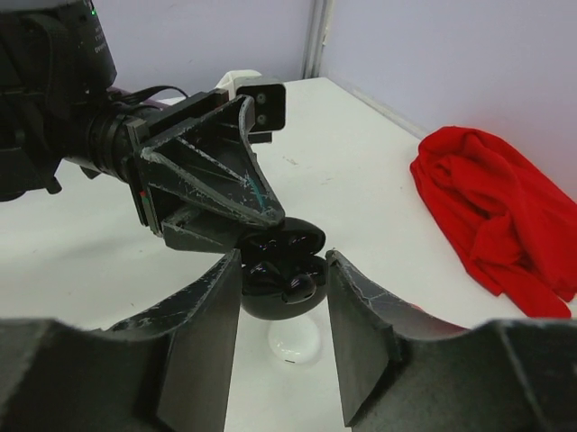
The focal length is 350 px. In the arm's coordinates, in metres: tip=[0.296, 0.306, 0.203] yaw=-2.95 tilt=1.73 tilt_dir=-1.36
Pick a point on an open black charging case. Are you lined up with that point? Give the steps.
Open black charging case: pixel (279, 292)
Going straight down, the gripper lands at: (276, 295)
Error right in the image ≈ 0.002 m
Error up in the image ≈ 0.000 m
Image right, in the arm's axes = (cos(yaw), sin(yaw)) = (cos(-2.95), sin(-2.95)) = (-0.982, -0.190)
Image up, in the arm's axes = (-sin(yaw), cos(yaw)) = (0.190, -0.982)
Move = error right * image right + error up * image up = 0.002 * (-0.982, -0.190) + 0.000 * (0.190, -0.982) = (-0.002, 0.000) m
Goal = tip + move = (0.296, 0.306) + (-0.002, 0.000) = (0.294, 0.306) m
Length of the move = sqrt((-0.002)^2 + 0.000^2) = 0.002 m
Lined up (within 0.02 m)? 0.002 < 0.02, so yes
